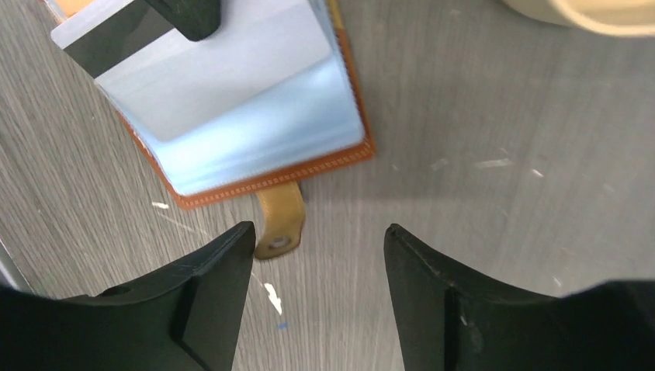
<question>What's the z-distance of the spot at [291, 57] from the camera? No need to be exact.</question>
<answer>Approximately 127 millimeters.</answer>
<question>What's the z-distance of the spot at [639, 230] from the camera? No need to be exact.</question>
<answer>Approximately 191 millimeters.</answer>
<question>What's the z-distance of the spot at [202, 220] from the camera? No need to be exact.</question>
<answer>Approximately 180 millimeters.</answer>
<question>What's the z-distance of the spot at [492, 230] from the camera? No need to be exact.</question>
<answer>Approximately 188 millimeters.</answer>
<question>What's the z-distance of the spot at [199, 18] from the camera? No need to be exact.</question>
<answer>Approximately 109 millimeters.</answer>
